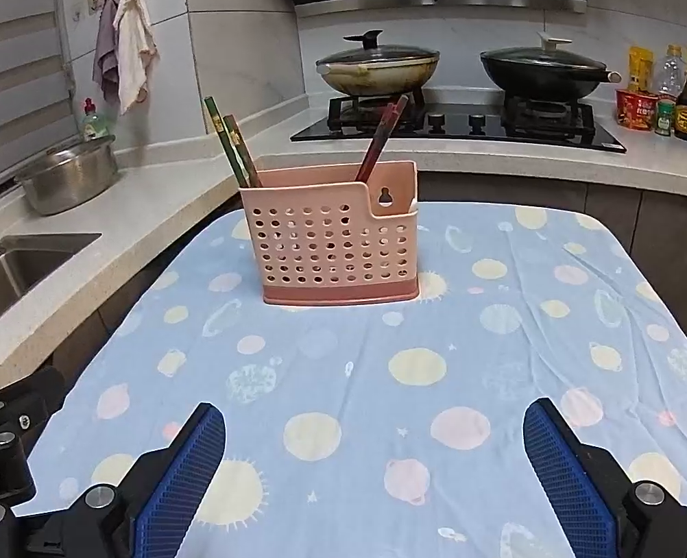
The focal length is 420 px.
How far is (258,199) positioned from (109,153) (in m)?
0.663

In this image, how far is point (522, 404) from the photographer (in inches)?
12.91

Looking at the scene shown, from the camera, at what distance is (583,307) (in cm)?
42.6

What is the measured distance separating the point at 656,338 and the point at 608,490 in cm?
41.0

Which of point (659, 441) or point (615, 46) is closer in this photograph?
point (659, 441)

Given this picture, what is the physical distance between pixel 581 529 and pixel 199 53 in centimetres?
101.8

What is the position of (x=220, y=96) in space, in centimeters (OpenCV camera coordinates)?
(-30.2, -43.9, 93.3)

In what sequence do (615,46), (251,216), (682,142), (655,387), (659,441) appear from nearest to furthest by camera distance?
(659,441) < (655,387) < (251,216) < (682,142) < (615,46)

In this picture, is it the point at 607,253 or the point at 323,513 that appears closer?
the point at 323,513

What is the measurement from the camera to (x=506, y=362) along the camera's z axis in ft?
1.227

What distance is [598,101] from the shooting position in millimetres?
1067

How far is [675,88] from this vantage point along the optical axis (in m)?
0.869

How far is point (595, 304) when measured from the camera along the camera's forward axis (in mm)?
429

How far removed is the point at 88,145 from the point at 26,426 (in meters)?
1.050

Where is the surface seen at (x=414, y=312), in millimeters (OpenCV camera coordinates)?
(77, 37, 458)

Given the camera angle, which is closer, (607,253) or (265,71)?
(607,253)

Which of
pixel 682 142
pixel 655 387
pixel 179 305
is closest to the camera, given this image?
pixel 655 387

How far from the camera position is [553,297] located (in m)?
0.448

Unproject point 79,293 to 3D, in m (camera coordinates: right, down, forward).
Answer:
(-0.341, 0.015, 0.471)

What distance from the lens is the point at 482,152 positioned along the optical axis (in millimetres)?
744

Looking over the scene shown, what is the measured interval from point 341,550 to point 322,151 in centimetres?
75.3

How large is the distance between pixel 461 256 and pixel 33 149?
1.082 meters

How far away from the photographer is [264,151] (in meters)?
0.905
